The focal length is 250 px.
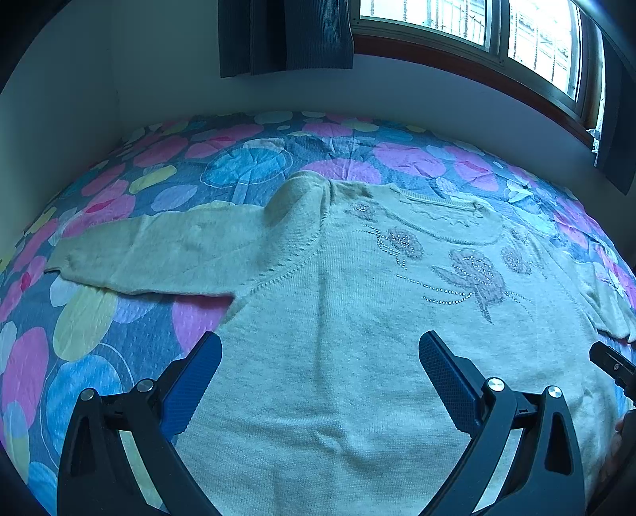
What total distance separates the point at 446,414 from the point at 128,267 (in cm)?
32.7

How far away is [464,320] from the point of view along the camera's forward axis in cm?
18.9

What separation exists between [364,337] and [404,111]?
0.704m

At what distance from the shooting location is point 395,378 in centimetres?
15.1

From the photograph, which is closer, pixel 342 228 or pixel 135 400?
pixel 135 400

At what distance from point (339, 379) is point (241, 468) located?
3.47 inches

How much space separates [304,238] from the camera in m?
0.248

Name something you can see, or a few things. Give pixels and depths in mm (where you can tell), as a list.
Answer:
- bed cover (99, 317)
- window (477, 24)
- pale cream knitted sweater (338, 317): 187 mm

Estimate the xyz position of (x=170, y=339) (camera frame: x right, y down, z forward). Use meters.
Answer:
(-0.119, 0.059, 0.165)

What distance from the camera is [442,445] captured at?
0.368ft

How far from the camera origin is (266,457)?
10.9 centimetres

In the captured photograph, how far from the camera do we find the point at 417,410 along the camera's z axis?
133 millimetres

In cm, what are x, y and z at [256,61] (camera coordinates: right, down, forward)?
(-15.6, -51.9, 44.4)

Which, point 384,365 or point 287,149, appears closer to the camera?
point 384,365

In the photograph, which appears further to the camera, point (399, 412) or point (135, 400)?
point (399, 412)

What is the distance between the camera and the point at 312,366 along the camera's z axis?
15.6cm

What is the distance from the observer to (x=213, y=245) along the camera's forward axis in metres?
0.244

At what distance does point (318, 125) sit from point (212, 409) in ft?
2.023
